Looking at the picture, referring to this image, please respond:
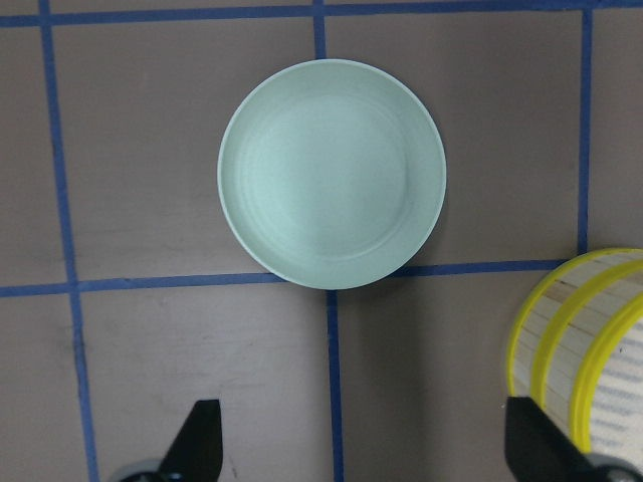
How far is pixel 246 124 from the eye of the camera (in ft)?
1.34

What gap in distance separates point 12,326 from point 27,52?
253 mm

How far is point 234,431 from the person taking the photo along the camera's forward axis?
1.495 ft

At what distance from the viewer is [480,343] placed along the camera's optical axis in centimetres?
45.3

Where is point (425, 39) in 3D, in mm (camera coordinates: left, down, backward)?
(-90, -182, -421)

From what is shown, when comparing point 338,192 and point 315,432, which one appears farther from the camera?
point 315,432

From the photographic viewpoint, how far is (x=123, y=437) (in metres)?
0.45

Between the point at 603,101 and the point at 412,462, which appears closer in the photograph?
the point at 603,101

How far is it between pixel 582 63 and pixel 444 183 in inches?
6.89

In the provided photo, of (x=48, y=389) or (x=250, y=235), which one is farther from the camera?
(x=48, y=389)

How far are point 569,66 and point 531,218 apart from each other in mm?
143

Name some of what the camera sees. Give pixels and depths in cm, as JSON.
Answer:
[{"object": "pale green plate", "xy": [332, 173], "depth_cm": 42.8}, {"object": "steamer", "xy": [578, 351], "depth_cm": 35.0}]

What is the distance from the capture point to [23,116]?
1.374 ft

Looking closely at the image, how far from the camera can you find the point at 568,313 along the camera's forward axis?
1.256ft

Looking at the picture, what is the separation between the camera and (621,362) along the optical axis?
0.37 meters

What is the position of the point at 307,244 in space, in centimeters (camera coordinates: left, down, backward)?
(1.7, 0.4, -43.4)

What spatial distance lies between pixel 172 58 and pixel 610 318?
0.42m

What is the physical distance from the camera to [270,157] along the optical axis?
424 mm
